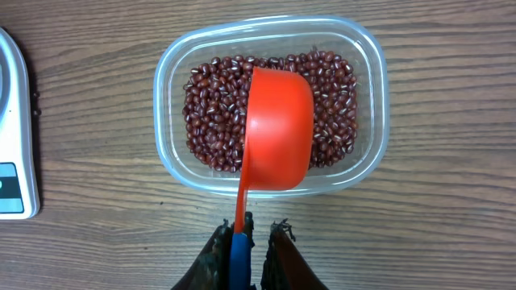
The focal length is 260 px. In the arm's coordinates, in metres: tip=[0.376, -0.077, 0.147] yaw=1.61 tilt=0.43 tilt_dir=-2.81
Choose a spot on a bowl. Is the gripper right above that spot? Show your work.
Bowl: pixel (269, 36)
Where the gripper would land: (278, 178)
Gap right in the image ≈ -0.003 m
Gap up in the image ≈ 0.108 m
Image right, in the arm's axes = (cos(yaw), sin(yaw)) = (cos(1.61), sin(1.61)) = (-0.039, 0.999)
Image up, in the arm's axes = (-sin(yaw), cos(yaw)) = (-0.999, -0.039)
Move = gap right * image right + gap up * image up = -0.003 * (-0.039, 0.999) + 0.108 * (-0.999, -0.039) = (-0.108, -0.007) m
New position = tip + move = (0.376, -0.077) + (-0.108, -0.007) = (0.268, -0.084) m
Distance to move = sqrt((-0.108)^2 + (-0.007)^2) = 0.108 m
Lined up (within 0.02 m)? 0.108 >= 0.02, so no
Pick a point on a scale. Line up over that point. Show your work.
Scale: pixel (18, 188)
Where the gripper would land: (278, 178)
Gap right in the image ≈ -0.268 m
Gap up in the image ≈ -0.016 m
Image right, in the arm's axes = (cos(yaw), sin(yaw)) = (cos(1.61), sin(1.61)) = (-0.039, 0.999)
Image up, in the arm's axes = (-sin(yaw), cos(yaw)) = (-0.999, -0.039)
Move = gap right * image right + gap up * image up = -0.268 * (-0.039, 0.999) + (-0.016) * (-0.999, -0.039) = (0.026, -0.267) m
New position = tip + move = (0.376, -0.077) + (0.026, -0.267) = (0.402, -0.344) m
Distance to move = sqrt(0.026^2 + (-0.267)^2) = 0.268 m
Lined up before the move (within 0.02 m)? 0.268 >= 0.02, so no
